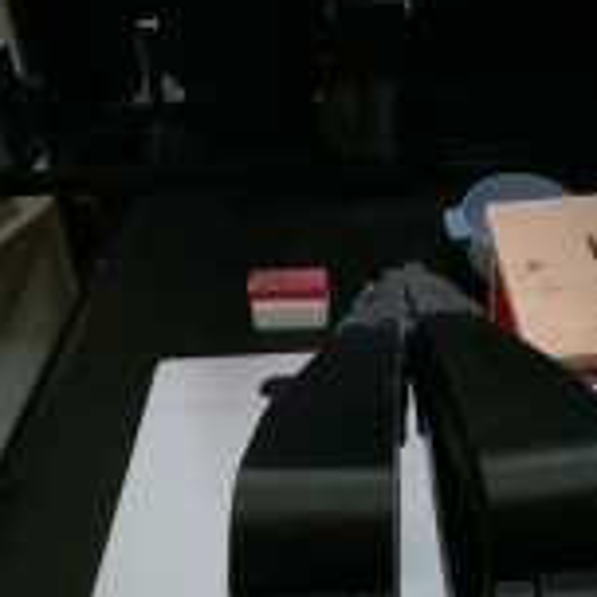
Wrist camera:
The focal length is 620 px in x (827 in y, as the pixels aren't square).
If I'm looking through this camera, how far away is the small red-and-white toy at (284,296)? Roughly 573 millimetres.
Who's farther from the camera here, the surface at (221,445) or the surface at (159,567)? The surface at (221,445).
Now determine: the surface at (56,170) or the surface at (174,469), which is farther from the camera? The surface at (56,170).
